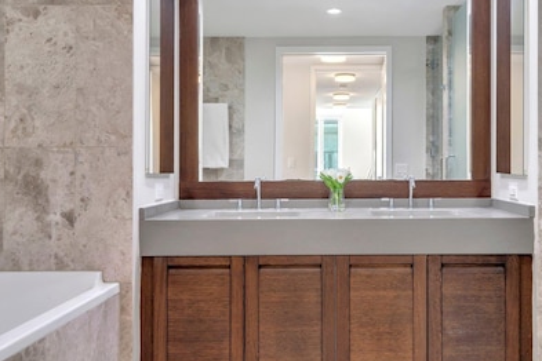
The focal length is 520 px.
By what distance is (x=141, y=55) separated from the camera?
2520 mm

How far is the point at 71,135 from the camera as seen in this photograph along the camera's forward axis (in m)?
2.47

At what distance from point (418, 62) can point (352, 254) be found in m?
1.28

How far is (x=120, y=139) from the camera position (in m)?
2.43

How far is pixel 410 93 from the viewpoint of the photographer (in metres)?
2.98

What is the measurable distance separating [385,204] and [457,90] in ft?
2.60

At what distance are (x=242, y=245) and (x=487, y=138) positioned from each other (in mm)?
1513

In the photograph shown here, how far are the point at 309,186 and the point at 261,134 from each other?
42 centimetres

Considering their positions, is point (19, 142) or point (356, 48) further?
point (356, 48)

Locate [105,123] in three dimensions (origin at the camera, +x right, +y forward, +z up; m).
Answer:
(-0.74, 2.44, 0.26)

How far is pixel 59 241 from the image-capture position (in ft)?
8.15

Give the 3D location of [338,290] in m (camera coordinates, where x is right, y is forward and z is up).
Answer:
(0.32, 2.44, -0.52)

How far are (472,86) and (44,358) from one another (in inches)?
96.0

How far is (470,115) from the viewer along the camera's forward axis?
2.86 m

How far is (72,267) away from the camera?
8.14 ft

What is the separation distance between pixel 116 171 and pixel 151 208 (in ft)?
0.87

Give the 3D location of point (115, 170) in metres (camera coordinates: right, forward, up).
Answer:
(-0.70, 2.44, 0.05)

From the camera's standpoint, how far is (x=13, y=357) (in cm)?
168

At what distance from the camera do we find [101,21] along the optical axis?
2423 mm

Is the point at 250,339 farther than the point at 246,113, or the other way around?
the point at 246,113

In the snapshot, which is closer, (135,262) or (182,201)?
(135,262)
